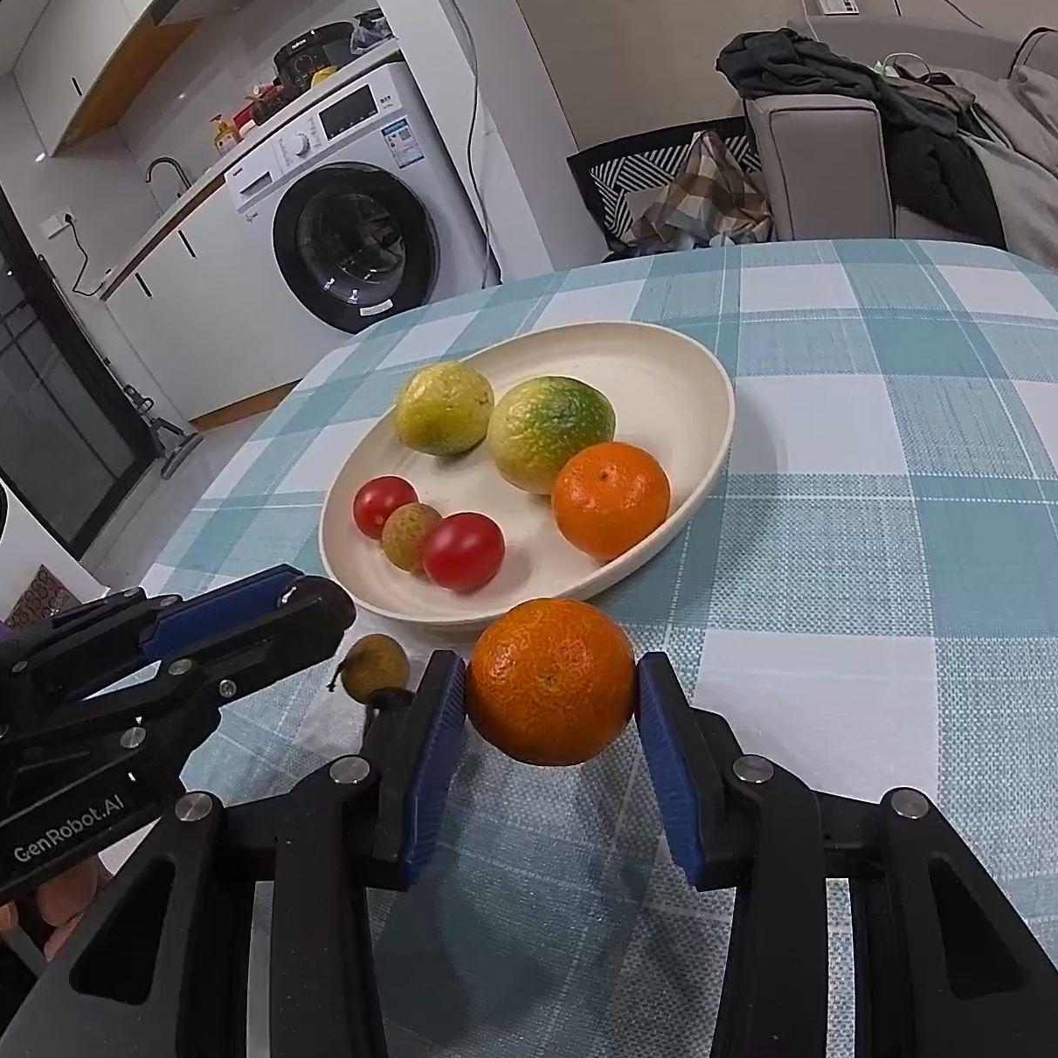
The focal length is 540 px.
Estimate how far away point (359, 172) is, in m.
0.92
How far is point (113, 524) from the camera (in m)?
1.75
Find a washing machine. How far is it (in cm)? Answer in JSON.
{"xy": [341, 224], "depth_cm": 120.3}
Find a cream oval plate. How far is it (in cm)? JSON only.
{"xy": [666, 390], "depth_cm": 24.8}
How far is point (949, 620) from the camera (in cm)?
13.5
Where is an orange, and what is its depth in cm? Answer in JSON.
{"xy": [549, 677], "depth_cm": 11.1}
